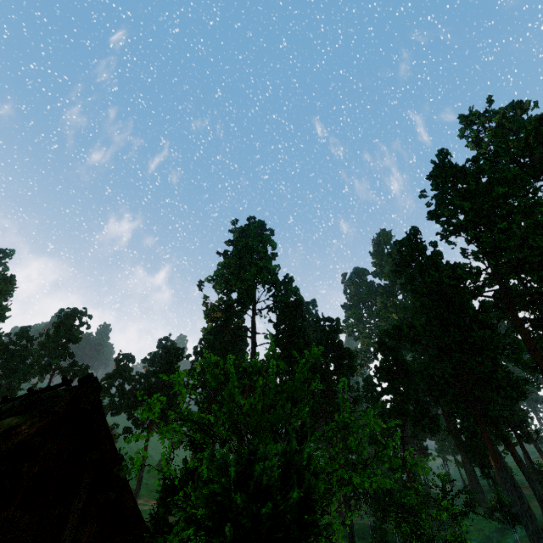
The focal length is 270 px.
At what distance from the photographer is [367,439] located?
8.74 m

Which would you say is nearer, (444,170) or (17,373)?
(444,170)

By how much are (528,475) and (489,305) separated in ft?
57.9

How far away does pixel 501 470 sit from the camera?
912 inches

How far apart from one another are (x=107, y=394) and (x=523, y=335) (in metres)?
63.5

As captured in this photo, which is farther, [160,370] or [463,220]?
[160,370]

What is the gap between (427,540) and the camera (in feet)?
54.4

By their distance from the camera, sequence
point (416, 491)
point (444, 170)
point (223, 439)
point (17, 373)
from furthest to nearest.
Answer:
point (17, 373) → point (444, 170) → point (416, 491) → point (223, 439)

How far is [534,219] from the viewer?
1024 inches

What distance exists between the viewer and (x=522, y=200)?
113 ft

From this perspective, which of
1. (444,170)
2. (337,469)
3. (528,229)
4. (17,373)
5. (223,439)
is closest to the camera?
(337,469)

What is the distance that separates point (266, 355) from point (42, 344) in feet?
198

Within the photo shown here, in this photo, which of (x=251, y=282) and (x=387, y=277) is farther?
(x=387, y=277)

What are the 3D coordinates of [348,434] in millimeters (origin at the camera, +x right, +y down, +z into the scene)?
(18038, 38368, 63781)

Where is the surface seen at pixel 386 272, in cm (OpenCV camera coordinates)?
(3157, 35, 7456)

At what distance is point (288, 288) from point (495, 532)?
1644 inches

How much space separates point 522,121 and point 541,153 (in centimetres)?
1102

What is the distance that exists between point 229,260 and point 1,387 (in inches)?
1675

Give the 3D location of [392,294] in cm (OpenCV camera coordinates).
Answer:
(3334, 643, 7488)

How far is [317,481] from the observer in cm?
259

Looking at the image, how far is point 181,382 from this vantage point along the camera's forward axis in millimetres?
7102

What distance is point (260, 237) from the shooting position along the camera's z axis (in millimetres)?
53906

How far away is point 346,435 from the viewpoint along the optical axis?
199 feet
